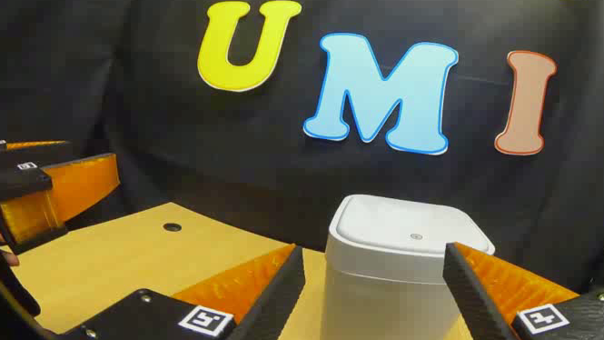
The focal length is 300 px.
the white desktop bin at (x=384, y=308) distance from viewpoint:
304 mm
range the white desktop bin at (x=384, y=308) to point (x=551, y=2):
891 mm
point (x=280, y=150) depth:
740 mm
